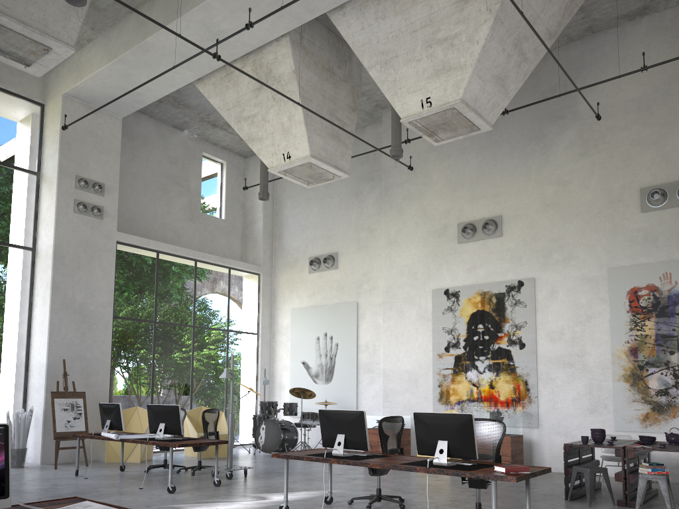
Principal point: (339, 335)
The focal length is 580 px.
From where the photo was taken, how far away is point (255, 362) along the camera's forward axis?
3770cm

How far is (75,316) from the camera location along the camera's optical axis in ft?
40.7

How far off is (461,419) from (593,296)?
6.40m

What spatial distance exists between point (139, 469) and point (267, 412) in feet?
12.1

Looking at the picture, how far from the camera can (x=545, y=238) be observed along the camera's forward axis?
11.7 m

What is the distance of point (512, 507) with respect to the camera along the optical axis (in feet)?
25.1

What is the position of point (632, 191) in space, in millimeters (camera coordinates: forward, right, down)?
(10805, 5431, -2665)

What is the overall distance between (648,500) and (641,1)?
8.75 m

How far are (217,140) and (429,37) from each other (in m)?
8.91

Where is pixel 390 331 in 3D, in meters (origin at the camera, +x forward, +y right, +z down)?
(13.88, 1.22, -0.09)

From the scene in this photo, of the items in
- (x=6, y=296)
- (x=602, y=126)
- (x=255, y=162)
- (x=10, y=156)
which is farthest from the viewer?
(x=10, y=156)

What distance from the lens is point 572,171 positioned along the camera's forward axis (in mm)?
11521

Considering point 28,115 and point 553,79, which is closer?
point 553,79

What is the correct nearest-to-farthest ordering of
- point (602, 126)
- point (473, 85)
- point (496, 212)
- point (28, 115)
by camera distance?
point (473, 85), point (602, 126), point (496, 212), point (28, 115)

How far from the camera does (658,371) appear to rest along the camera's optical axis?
1027 cm

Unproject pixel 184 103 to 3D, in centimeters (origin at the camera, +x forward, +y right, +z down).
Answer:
(1433, -383, -572)

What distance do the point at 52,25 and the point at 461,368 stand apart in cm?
941

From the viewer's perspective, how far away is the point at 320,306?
1588cm

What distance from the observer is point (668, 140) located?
1049 cm

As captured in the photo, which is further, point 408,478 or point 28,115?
point 28,115

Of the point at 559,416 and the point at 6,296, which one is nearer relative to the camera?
the point at 559,416

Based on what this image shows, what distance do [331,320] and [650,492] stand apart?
29.5 ft

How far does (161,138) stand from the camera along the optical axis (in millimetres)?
15314
